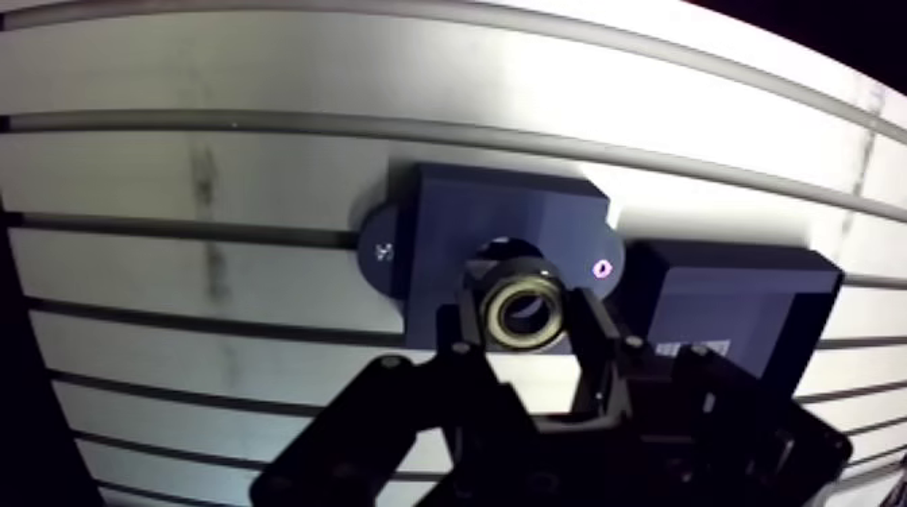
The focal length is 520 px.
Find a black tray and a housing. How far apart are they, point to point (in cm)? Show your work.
Black tray: at (736, 285), depth ≈ 21.0 cm
Housing: at (506, 216), depth ≈ 19.6 cm
Gap in the image plane ≈ 11.6 cm
Depth gap = 21.0 - 19.6 = 1.4 cm
Straight-line distance = sqrt(gap in the image plane^2 + depth gap^2) = sqrt(11.6^2 + 1.4^2) = 11.7 cm
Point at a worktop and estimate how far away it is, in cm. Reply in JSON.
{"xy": [204, 81], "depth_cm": 18.6}
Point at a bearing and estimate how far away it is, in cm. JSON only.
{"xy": [524, 312], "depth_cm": 18.0}
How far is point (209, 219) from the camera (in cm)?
21.1
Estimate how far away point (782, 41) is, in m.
0.190
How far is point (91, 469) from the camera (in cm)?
28.0
